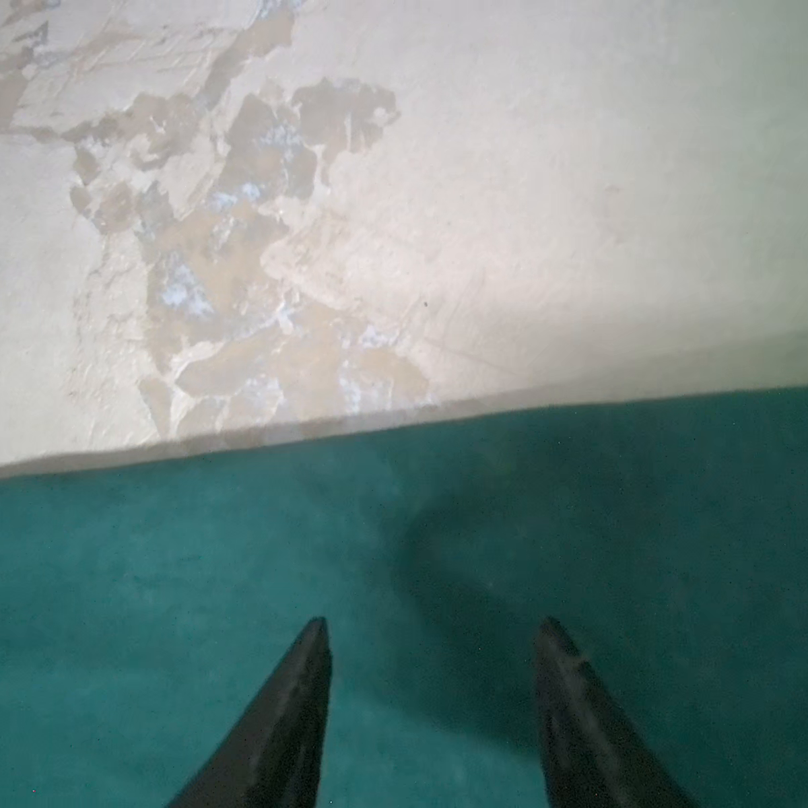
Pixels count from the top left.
**What's the planar correction from the current tool axis to the cloth near column 806, row 565? Answer in a sentence.**
Adjust 8.2 cm right and 1.4 cm up.

**How much more must the gripper move forward for its fingers to be level with the cloth near column 806, row 565? Answer in a sentence.**
That'd be 1.0 cm.

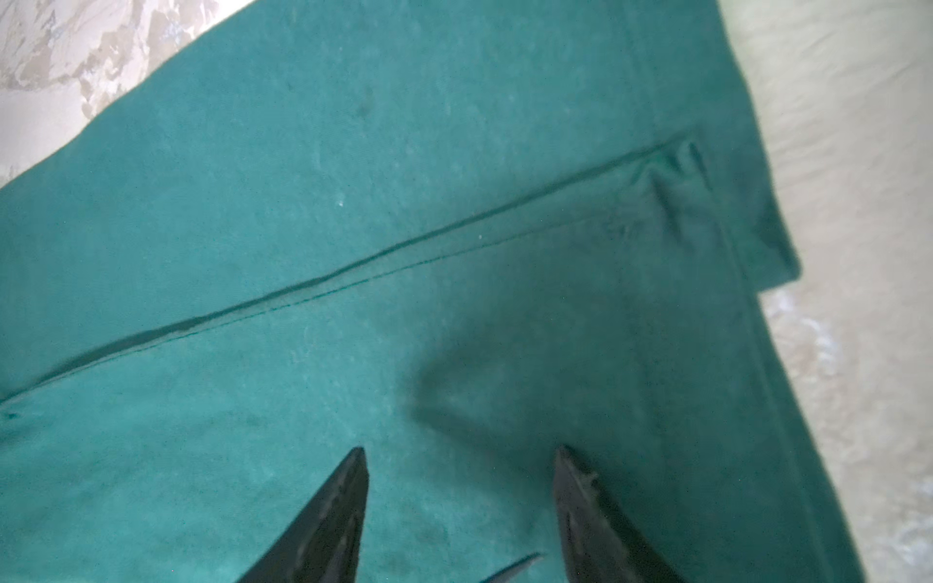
**What's the planar correction from the current tool axis to the cloth near column 423, row 233? Answer in a sentence.**
Adjust 1.2 cm left and 5.1 cm up.

**How much more must the gripper move forward for its fingers to be level with the cloth near column 423, row 233? Answer in a sentence.**
That'd be 5.0 cm.

